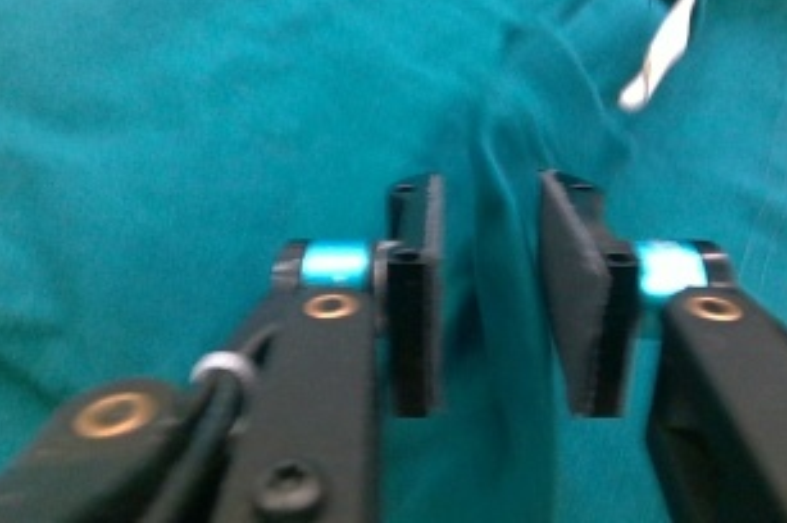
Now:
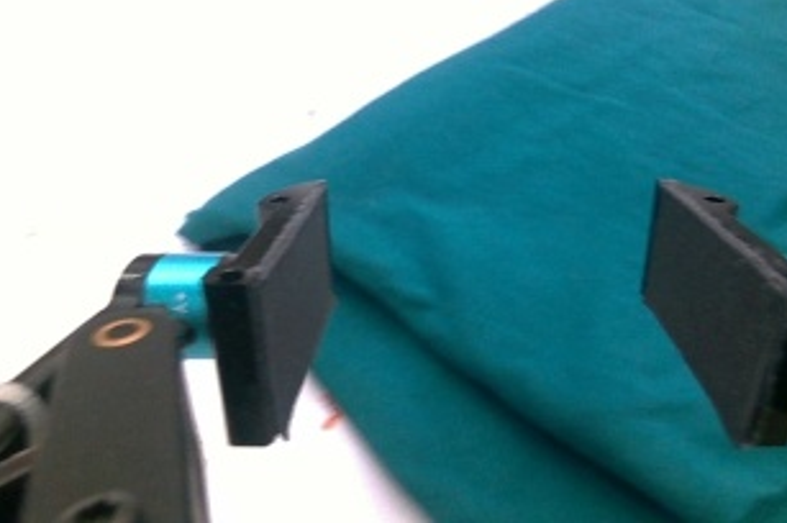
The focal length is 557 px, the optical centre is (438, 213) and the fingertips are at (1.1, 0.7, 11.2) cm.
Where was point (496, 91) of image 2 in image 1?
out of view
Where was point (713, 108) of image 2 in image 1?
[504, 3]
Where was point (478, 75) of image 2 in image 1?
out of view
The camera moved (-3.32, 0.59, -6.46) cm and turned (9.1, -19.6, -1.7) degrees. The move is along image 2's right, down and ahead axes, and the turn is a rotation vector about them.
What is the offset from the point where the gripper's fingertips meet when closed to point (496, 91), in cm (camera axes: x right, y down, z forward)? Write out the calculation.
In image 1: out of view, so can't triangulate
Depth: about 23.7 cm
Right of the camera = (x - centre x) * depth / focal length = (496 - 438) * 23.7 / 557 = 2.5 cm
Down from the camera = (y - centre y) * depth / focal length = (91 - 213) * 23.7 / 557 = -5.2 cm
Offset = (right, down, depth) - fingertips = (2.5, -5.2, 23.7) - (1.1, 0.7, 11.2) = (1.4, -5.9, 12.5) cm
Would the fingertips close on that exact spot? no
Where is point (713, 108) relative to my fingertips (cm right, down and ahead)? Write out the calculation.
In image 1: (504, 3)
Lens distortion: small
Corrected for the turn = (504, 3) rotated by (-9.1, 19.6, 1.7) degrees = (711, 88)
Parallax in y = 88 - 108 = -20 px
Pixels from centre = 88 - 213 = -125 px
Depth = (focal length * move down - pixels from centre * move ahead) / parallax = (557 * 0.59 - (-125) * (-6.46)) / (-20) = (328.63 - 807.5) / (-20) = -478.87 / (-20) = 23.9 cm
Right of the camera = (x - centre x) * depth / focal length = (713 - 438) * 23.9 / 557 = 11.8 cm
Down from the camera = (y - centre y) * depth / focal length = (108 - 213) * 23.9 / 557 = -4.5 cm
Offset = (right, down, depth) - fingertips = (11.8, -4.5, 23.9) - (1.1, 0.7, 11.2) = (10.7, -5.2, 12.7) cm
Would the fingertips close on that exact spot? no
